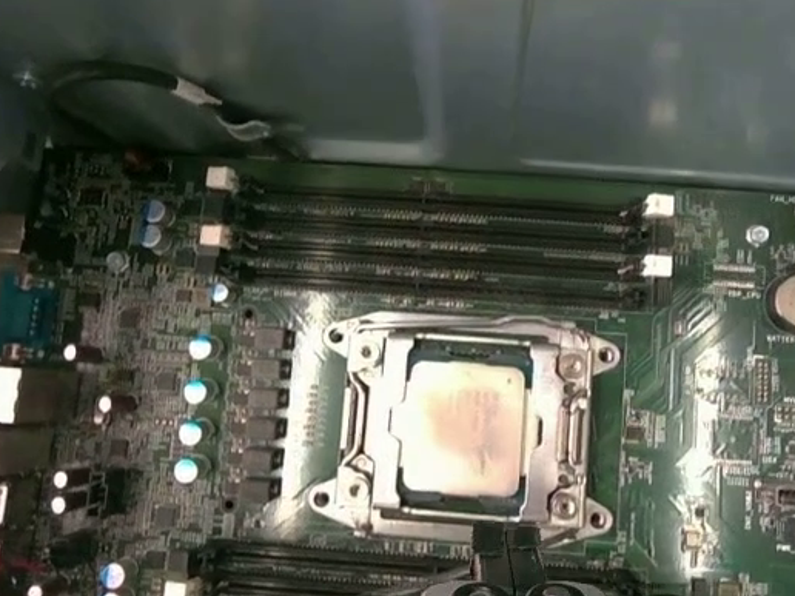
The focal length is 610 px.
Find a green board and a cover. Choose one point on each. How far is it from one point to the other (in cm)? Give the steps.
Green board: pixel (701, 436), depth ≈ 20.9 cm
Cover: pixel (375, 436), depth ≈ 20.4 cm
Gap in the image plane ≈ 11.1 cm
Depth gap = 20.9 − 20.4 = 0.5 cm
Straight-line distance = √(gap in the image plane² + depth gap²) = √(11.1² + 0.5²) = 11.1 cm
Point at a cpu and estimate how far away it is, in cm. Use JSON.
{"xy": [462, 428], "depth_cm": 20.2}
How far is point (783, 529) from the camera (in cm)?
20.5
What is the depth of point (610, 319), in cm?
21.4
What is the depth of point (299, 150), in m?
0.221
